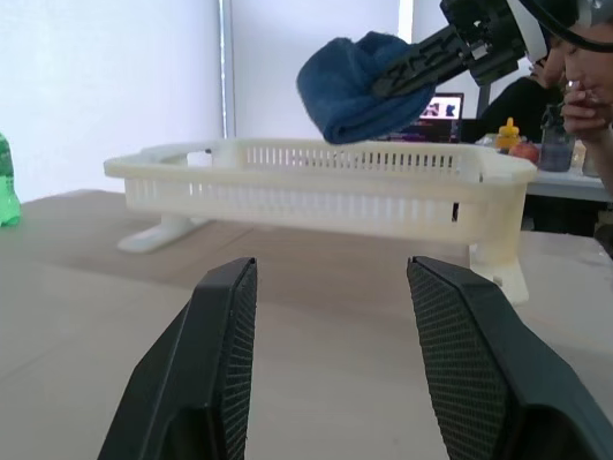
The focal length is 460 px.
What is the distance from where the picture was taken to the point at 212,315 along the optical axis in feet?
0.234

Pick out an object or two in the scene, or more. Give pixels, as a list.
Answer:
- pale white rectangular plastic basket [313,185]

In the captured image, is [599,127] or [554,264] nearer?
[554,264]

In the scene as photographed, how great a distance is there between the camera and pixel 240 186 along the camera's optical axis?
366 mm

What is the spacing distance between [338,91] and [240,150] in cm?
31.1

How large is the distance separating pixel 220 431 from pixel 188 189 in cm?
34.4

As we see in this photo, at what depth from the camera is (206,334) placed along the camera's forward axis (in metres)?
0.068

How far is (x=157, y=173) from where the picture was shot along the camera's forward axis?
0.391 meters

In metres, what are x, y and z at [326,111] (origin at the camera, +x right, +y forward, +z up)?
(0.013, 0.306, 0.079)

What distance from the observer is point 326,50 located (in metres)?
0.310

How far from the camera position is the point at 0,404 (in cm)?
23.7

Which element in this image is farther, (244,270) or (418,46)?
(418,46)

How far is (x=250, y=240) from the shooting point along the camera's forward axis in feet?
1.648

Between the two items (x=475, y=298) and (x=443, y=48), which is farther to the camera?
(x=443, y=48)

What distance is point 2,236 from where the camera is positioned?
531mm

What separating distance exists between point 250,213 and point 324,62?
0.134 m

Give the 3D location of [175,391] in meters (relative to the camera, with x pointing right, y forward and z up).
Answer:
(-0.018, 0.060, -0.022)

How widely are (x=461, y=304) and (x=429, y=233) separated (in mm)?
263
